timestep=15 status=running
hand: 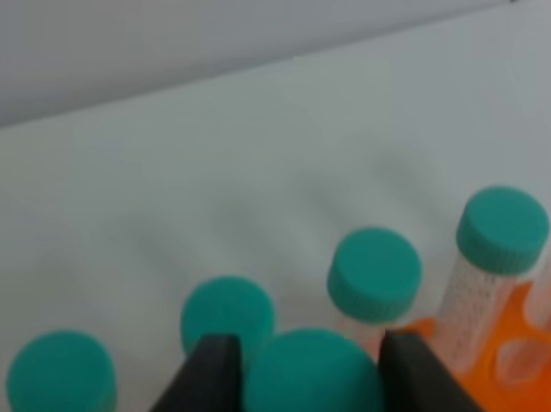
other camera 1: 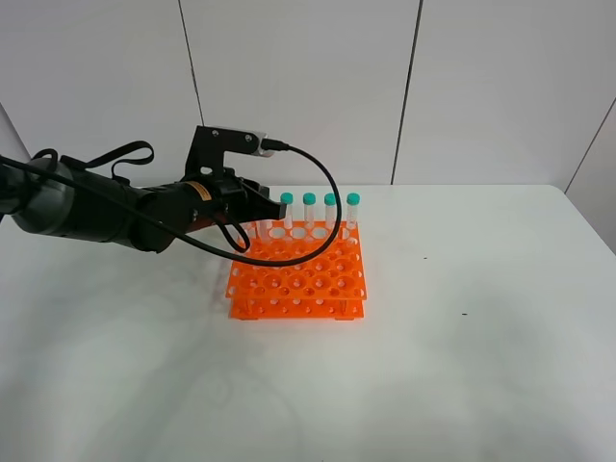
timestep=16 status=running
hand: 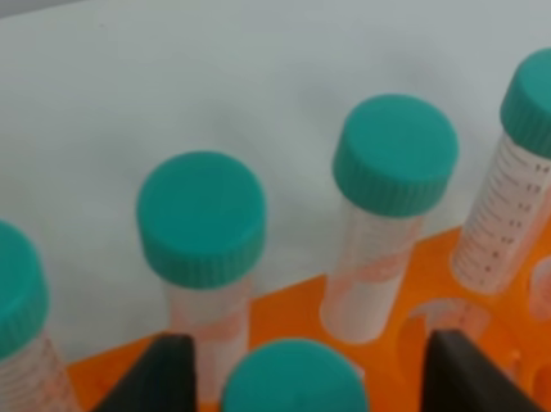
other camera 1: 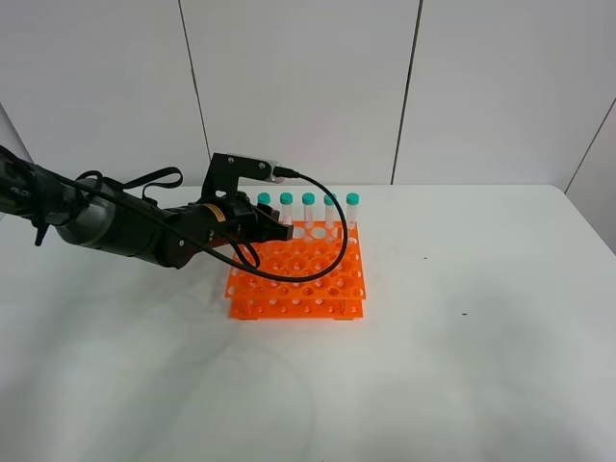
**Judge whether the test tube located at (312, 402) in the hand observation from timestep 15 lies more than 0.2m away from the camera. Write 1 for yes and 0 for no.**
0

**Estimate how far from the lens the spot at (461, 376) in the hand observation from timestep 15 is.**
Somewhere near 0.247m.

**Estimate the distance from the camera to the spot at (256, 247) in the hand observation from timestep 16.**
I'd estimate 0.128m.

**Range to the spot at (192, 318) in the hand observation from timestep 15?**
0.170m or so.

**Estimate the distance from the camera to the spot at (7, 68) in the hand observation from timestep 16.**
0.307m or so.

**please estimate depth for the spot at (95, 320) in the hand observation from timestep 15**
The camera is 0.298m from the spot at (95, 320) in the hand observation from timestep 15.

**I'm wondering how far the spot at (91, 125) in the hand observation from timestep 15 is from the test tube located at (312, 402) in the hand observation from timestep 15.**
About 0.292m.

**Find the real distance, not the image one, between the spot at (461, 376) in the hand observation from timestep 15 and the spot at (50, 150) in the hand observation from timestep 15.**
Around 0.214m, point to point.

